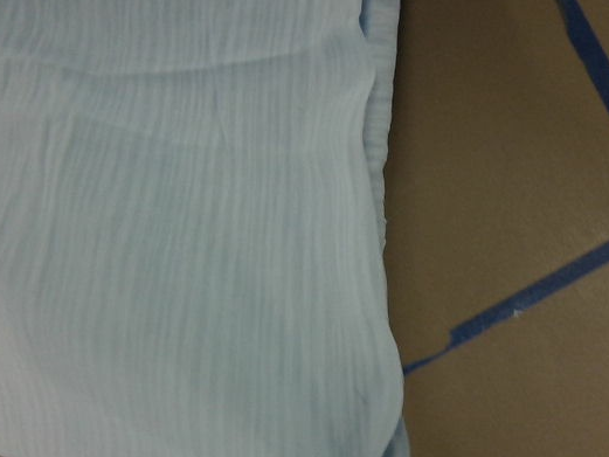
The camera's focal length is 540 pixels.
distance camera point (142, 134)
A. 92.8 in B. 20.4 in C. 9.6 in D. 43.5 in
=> C
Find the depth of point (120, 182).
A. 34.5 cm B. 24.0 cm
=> B
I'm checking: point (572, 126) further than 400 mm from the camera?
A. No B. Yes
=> A
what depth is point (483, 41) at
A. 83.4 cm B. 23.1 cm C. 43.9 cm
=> B
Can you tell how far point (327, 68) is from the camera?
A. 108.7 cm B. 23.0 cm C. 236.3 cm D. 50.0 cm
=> B
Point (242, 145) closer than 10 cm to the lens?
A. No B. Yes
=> A
